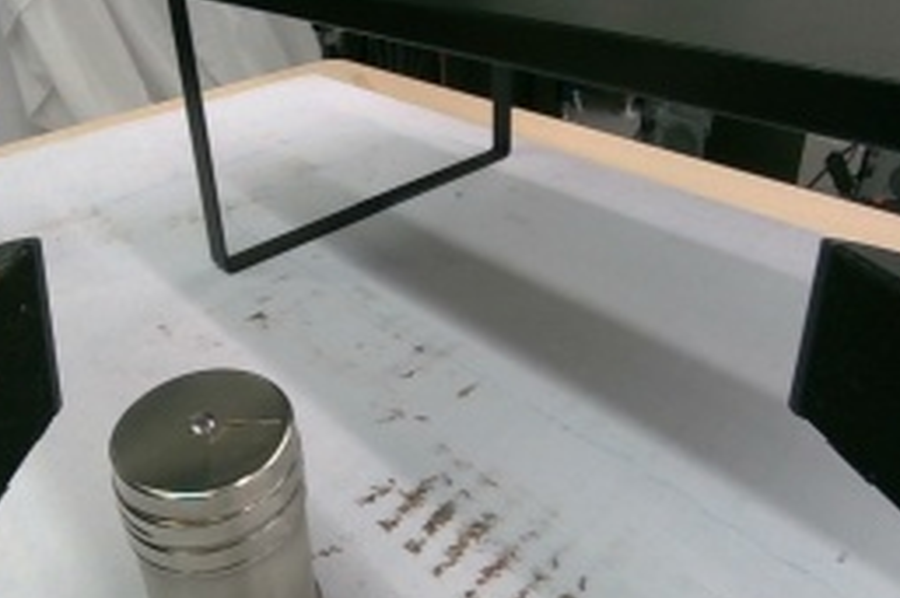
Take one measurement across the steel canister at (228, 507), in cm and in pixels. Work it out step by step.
True span ≈ 3.8 cm
Edges: (123, 522), (303, 498)
Span in pixels = √((303 - 123)² + (522 - 498)²) = 182 px
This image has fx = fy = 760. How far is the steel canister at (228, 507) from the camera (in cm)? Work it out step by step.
Depth = focal length × true span / span in pixels = 760 × 3.8 / 182 = 15.9 cm
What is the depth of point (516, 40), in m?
0.196
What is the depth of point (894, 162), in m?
1.364
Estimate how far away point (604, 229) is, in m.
0.396
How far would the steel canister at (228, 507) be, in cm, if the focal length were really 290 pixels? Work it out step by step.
Depth = focal length × true span / span in pixels = 290 × 3.8 / 182 = 6.1 cm
